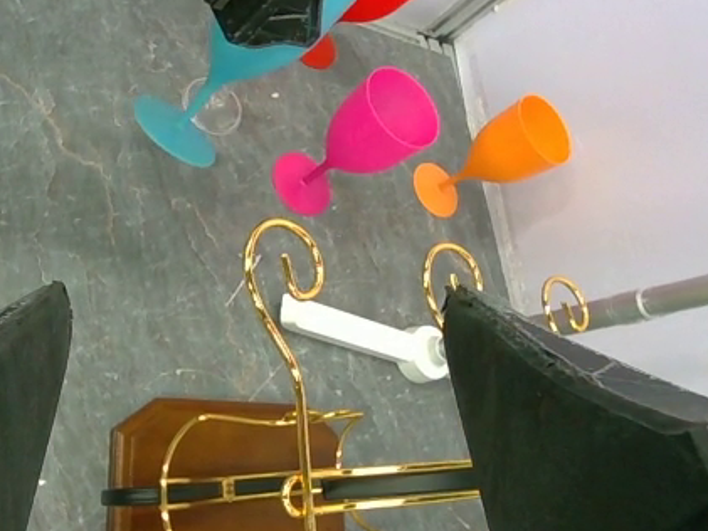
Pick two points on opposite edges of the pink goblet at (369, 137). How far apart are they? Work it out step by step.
Actual size ≈ 18.4 cm
Edges: (292, 209), (424, 87)
Apparent size = sqrt((424 - 292)^2 + (209 - 87)^2) = 180 px
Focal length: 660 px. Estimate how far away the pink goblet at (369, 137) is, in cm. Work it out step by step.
Distance = focal length * actual size / apparent size = 660 * 18.4 / 180 = 67.5 cm
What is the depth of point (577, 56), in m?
0.816
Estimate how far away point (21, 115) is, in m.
0.571
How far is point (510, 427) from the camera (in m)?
0.110
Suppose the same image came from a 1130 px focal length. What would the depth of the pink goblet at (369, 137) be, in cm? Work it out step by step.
Distance = focal length * actual size / apparent size = 1130 * 18.4 / 180 = 115.5 cm
